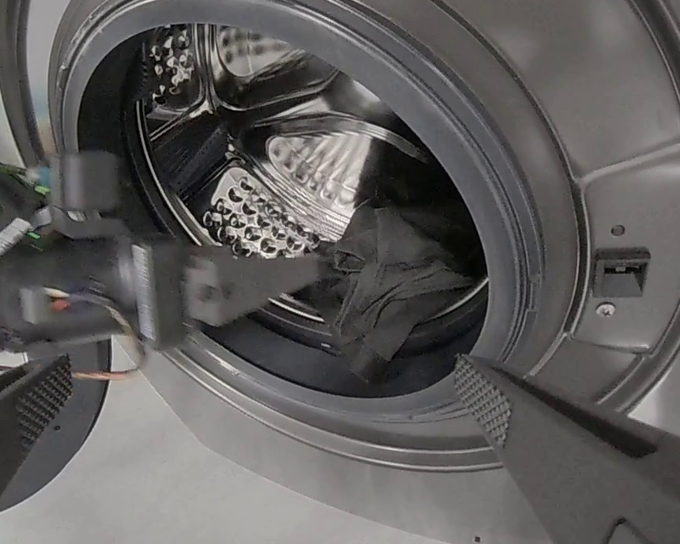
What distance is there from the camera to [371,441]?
1.211ft

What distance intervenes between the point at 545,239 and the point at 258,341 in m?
0.279

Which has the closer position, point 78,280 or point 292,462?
point 78,280

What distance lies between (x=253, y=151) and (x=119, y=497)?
0.613 m

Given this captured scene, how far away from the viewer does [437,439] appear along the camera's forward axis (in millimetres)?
329

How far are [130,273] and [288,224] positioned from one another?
42.4 cm

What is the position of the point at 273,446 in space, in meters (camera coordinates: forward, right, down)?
(0.463, -0.067, 0.199)

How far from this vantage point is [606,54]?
0.107 metres

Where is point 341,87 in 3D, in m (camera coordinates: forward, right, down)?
(0.446, 0.007, -0.211)

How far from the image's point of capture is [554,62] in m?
0.115

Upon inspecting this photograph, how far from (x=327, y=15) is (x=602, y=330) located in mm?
181

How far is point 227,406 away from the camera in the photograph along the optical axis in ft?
1.440

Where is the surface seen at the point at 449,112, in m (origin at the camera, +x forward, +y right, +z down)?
(0.135, 0.039, -0.053)

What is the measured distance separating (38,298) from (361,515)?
0.500 m

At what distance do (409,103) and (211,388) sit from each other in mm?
370

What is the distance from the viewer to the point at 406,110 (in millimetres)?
139

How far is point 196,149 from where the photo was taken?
49.5cm

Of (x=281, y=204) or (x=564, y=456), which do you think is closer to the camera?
(x=564, y=456)

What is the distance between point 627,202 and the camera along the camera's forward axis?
0.455 feet

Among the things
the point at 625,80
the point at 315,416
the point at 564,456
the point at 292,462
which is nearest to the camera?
the point at 564,456

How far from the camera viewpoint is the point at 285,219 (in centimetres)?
58.4

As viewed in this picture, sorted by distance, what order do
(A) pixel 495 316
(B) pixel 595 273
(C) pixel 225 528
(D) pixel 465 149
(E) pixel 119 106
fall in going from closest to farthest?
(D) pixel 465 149
(B) pixel 595 273
(A) pixel 495 316
(E) pixel 119 106
(C) pixel 225 528
